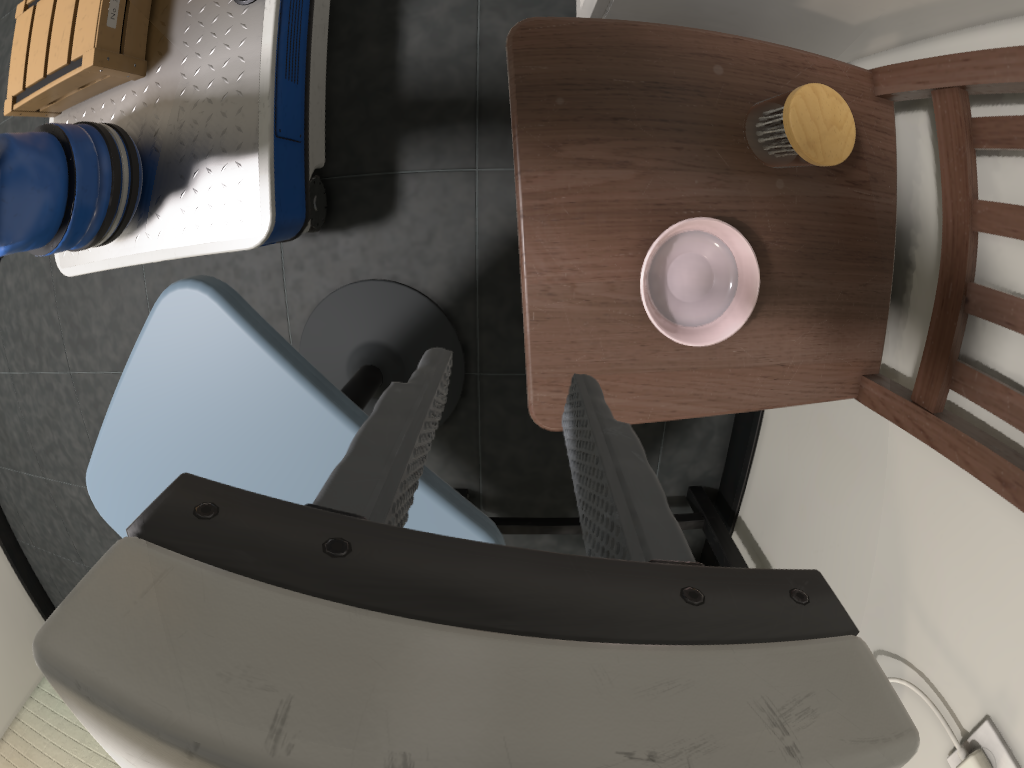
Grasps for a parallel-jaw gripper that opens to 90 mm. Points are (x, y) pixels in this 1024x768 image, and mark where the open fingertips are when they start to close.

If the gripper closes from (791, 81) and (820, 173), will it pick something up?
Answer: Yes

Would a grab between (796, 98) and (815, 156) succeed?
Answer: No

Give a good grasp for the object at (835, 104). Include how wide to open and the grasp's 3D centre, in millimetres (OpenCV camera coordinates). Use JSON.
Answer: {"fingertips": [[790, 80], [818, 175]], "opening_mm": 90, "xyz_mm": [262, -229, 331]}

